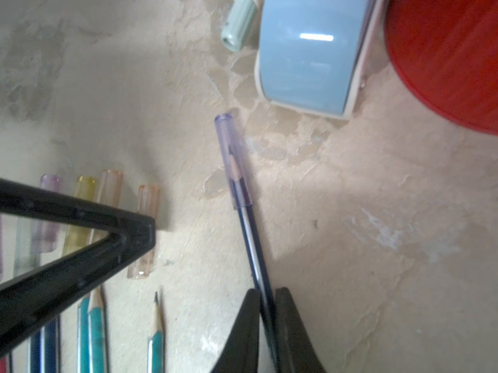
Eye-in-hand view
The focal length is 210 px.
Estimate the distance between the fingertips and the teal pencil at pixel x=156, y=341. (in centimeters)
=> about 6.7 centimeters
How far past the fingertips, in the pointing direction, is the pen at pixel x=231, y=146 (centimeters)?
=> about 5.0 centimeters
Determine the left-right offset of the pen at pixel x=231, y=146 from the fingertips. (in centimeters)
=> left: 2.1 centimeters
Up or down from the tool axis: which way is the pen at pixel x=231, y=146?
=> up
